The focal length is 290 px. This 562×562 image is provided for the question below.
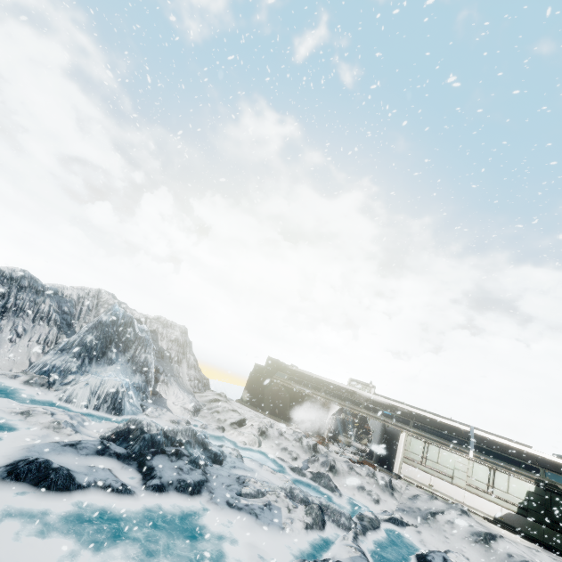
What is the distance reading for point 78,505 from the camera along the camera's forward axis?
7.52m

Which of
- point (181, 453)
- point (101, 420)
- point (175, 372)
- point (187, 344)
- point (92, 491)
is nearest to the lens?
point (92, 491)

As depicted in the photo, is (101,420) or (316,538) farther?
(101,420)

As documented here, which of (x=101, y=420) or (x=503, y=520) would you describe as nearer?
(x=101, y=420)

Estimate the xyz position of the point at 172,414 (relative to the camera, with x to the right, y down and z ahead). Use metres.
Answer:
(-6.66, 8.27, 17.47)

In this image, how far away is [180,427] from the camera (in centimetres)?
1247

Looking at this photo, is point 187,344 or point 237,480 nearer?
point 237,480

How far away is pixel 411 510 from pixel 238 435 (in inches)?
408

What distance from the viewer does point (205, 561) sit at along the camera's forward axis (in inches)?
287

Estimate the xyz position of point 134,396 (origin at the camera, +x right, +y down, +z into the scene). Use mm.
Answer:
(-8822, 7030, 17130)

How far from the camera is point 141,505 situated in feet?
27.3

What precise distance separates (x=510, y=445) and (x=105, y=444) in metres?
24.3

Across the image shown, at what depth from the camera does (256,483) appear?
11738 mm

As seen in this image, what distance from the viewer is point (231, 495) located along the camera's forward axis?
1026cm

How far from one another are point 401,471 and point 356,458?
9.63 ft

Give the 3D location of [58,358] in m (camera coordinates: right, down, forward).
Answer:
(-12.96, 4.58, 16.63)

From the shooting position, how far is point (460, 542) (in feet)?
43.0

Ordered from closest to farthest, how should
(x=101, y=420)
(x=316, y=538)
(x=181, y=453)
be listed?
(x=316, y=538), (x=181, y=453), (x=101, y=420)

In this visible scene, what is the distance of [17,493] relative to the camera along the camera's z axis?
7.01m

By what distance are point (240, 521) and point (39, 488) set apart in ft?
19.1

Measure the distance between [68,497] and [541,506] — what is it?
22599mm

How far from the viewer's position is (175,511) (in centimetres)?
876

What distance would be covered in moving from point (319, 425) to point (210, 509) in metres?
14.9
